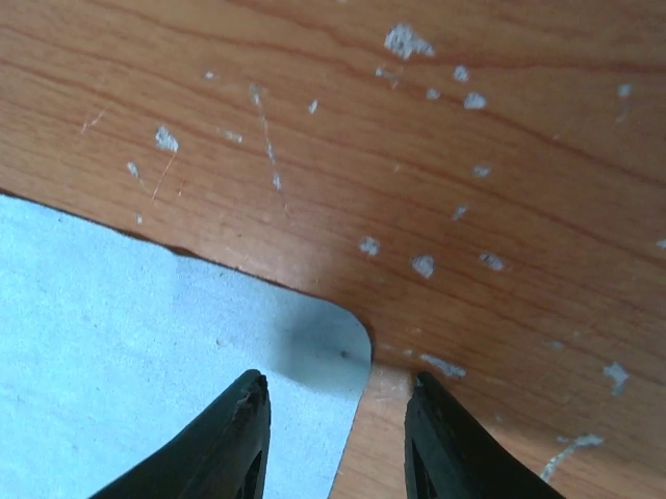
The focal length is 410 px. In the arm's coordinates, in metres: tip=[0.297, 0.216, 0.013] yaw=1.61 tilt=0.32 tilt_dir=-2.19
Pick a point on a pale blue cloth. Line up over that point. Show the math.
Pale blue cloth: pixel (125, 343)
Spot straight below the gripper: (343, 374)
Gap right in the image ≈ -0.064 m
Gap up in the image ≈ 0.001 m
Image right, in the arm's axes = (cos(yaw), sin(yaw)) = (cos(1.61), sin(1.61)) = (-0.039, 0.999)
Image up, in the arm's axes = (-sin(yaw), cos(yaw)) = (-0.999, -0.039)
Move = gap right × image right + gap up × image up = -0.064 × (-0.039, 0.999) + 0.001 × (-0.999, -0.039) = (0.001, -0.064) m
New position = tip + move = (0.297, 0.216) + (0.001, -0.064) = (0.298, 0.152) m
Distance to move = √(0.001² + (-0.064)²) = 0.064 m
Already lined up (within 0.02 m)? 0.064 ≥ 0.02, so no
